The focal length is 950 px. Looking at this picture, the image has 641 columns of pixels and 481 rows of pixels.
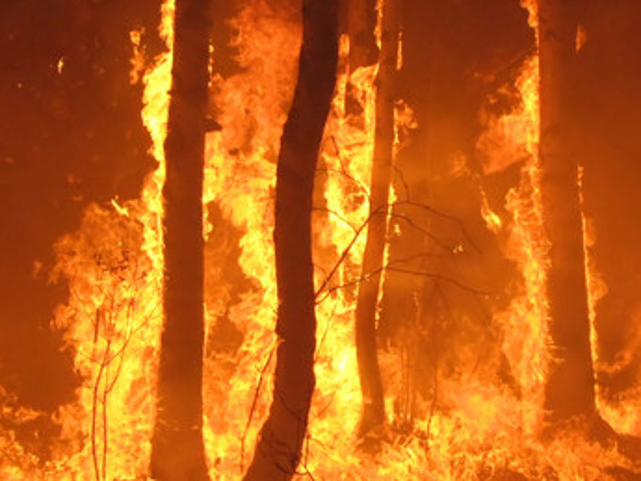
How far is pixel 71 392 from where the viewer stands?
1533cm

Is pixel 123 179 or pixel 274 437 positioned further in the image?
pixel 123 179

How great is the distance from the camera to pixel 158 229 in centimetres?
1035

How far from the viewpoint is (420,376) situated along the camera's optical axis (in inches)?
496

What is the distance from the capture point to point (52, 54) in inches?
608

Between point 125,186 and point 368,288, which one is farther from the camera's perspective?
point 125,186

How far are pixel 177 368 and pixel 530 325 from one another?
5080 mm

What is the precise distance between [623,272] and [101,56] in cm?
909

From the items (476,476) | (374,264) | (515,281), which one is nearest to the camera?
(476,476)

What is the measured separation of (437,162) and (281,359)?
7.64 m

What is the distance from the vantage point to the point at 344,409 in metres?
12.1

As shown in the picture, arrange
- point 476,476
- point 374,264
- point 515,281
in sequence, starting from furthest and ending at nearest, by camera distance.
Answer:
point 515,281 > point 374,264 > point 476,476

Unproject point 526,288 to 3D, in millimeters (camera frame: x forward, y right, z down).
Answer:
(12684, 2774, 650)

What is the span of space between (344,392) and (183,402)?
3.30 metres

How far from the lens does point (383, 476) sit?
9.46 metres

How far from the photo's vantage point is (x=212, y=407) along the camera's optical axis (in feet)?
38.0

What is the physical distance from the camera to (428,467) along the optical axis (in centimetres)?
969

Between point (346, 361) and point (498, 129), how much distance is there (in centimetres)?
417

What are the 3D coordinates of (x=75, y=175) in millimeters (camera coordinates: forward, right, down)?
(15702, -4028, -1069)

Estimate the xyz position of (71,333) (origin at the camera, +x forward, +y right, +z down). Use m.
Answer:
(11.62, -3.03, 1.13)

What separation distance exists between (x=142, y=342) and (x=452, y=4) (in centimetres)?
817

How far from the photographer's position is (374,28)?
14.3m

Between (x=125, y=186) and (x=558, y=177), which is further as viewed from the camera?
(x=125, y=186)
